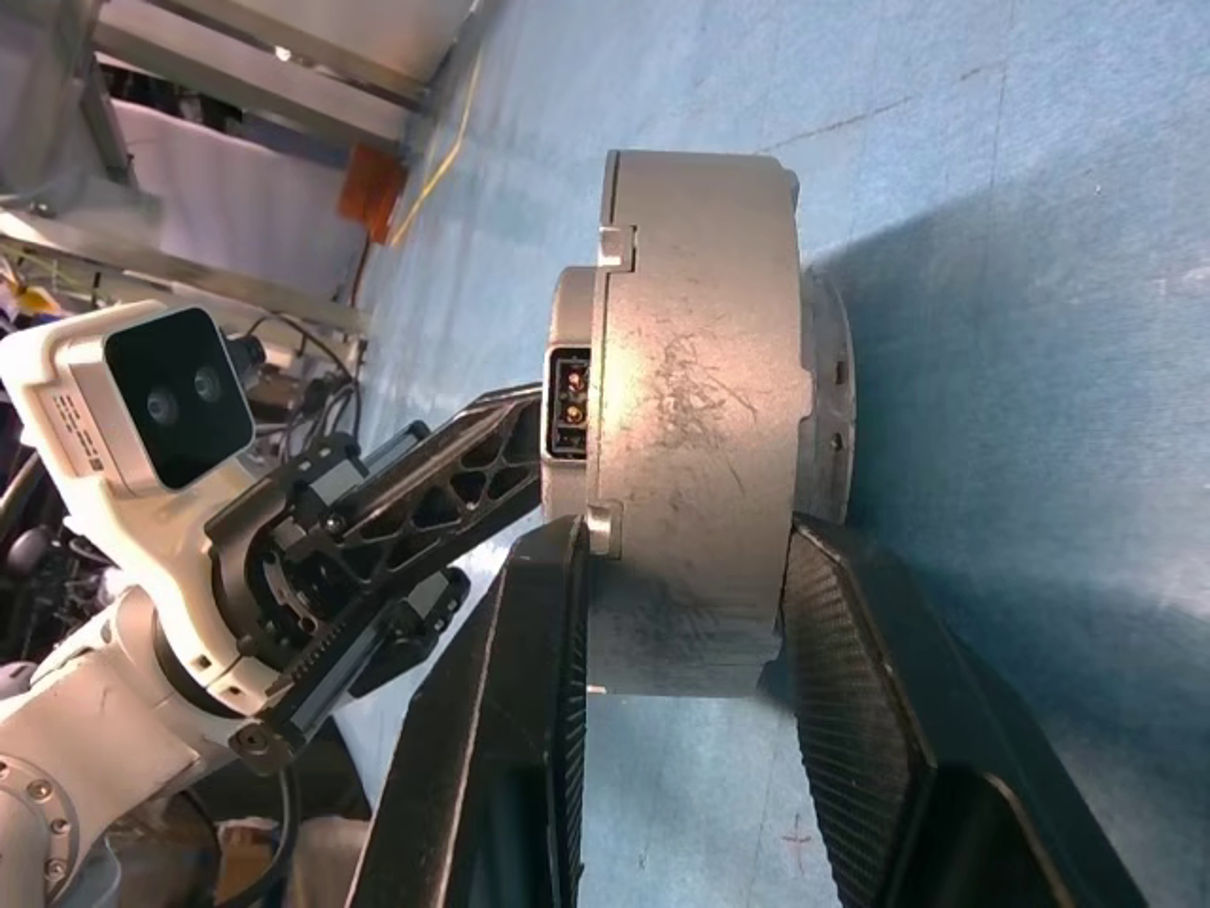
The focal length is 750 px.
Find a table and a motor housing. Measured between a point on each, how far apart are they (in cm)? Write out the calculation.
Table: pixel (227, 57), depth ≈ 88.9 cm
Motor housing: pixel (692, 490), depth ≈ 9.1 cm
Gap across the image ≈ 67.0 cm
Depth gap = 88.9 - 9.1 = 79.8 cm
Distance = √(gap across the image² + depth gap²) = √(67.0² + 79.8²) = 104.2 cm
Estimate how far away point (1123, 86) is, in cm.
10.5
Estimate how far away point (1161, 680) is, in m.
0.085
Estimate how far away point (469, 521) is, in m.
0.153
